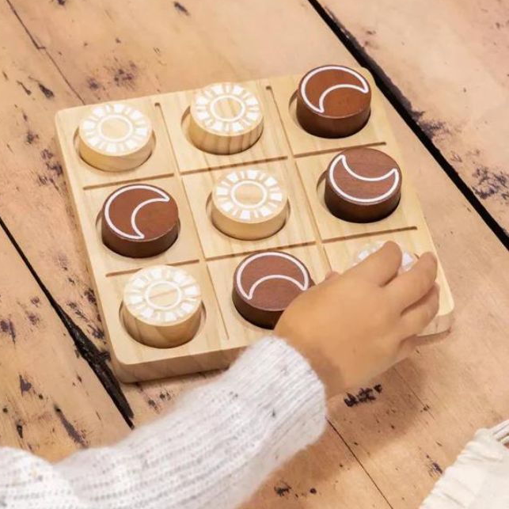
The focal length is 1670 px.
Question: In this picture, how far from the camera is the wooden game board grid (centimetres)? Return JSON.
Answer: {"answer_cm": 96.6}

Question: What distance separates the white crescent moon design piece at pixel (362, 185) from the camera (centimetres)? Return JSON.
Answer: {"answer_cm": 97.2}

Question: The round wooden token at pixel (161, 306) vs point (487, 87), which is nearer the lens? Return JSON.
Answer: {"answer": "round wooden token at pixel (161, 306)"}

